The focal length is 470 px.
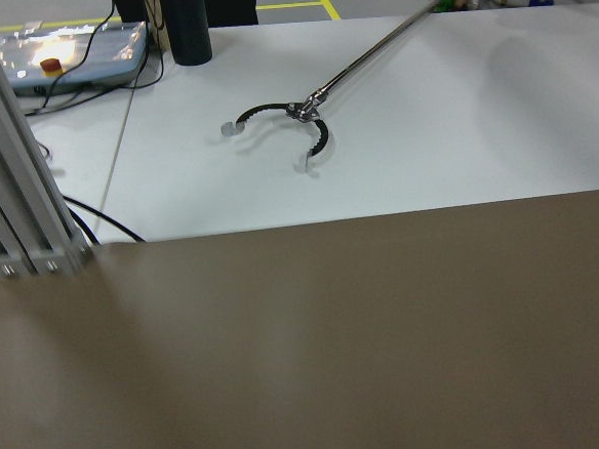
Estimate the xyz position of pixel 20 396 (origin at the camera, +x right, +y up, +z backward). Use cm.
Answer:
(-18.9, -11.6, -32.4)

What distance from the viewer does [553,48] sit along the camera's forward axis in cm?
82.4

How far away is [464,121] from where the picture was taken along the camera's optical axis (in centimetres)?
66.2

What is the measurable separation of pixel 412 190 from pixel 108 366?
374 mm

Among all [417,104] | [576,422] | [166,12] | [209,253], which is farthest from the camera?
[166,12]

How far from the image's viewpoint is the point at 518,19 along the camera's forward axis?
0.929 metres

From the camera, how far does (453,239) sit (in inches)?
16.26

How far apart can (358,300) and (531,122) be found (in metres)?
0.443

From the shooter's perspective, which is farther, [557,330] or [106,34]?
[106,34]

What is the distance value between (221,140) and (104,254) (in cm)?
28.4

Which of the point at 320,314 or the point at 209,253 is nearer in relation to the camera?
the point at 320,314

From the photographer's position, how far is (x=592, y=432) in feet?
0.930

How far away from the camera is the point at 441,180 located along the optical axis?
0.566 m

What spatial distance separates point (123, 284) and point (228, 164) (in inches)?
10.38

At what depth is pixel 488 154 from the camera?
0.601 m

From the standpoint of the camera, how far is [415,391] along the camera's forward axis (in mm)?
310

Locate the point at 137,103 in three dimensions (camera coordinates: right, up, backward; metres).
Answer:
(-0.256, 0.193, -0.758)

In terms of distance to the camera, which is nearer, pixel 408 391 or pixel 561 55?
pixel 408 391

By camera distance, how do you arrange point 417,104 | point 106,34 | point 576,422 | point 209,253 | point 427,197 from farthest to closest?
1. point 106,34
2. point 417,104
3. point 427,197
4. point 209,253
5. point 576,422

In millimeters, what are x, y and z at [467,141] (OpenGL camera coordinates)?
(222, 109, -623)

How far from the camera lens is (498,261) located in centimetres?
38.9

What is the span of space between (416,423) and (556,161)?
432 mm

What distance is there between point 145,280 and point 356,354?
18.4 centimetres
